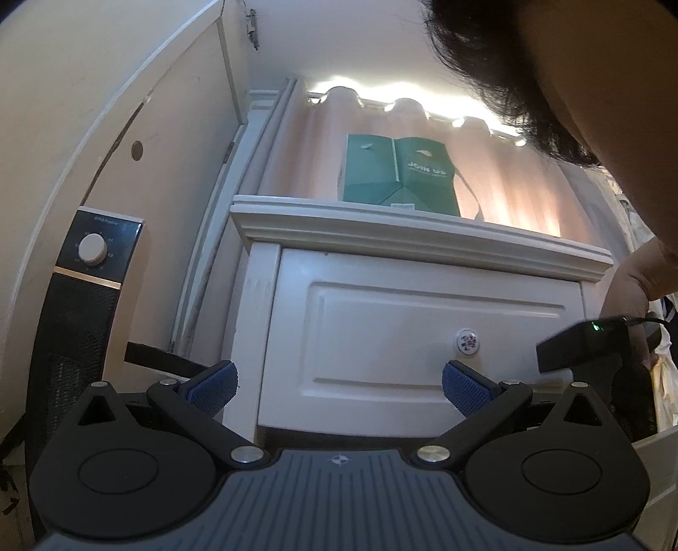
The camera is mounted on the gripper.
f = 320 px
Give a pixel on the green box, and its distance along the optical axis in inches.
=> <399, 175>, 17 inches
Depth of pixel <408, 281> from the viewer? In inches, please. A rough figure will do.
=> 13
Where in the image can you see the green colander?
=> not in the image
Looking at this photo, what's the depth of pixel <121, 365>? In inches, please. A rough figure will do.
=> 13
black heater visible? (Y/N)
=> Y
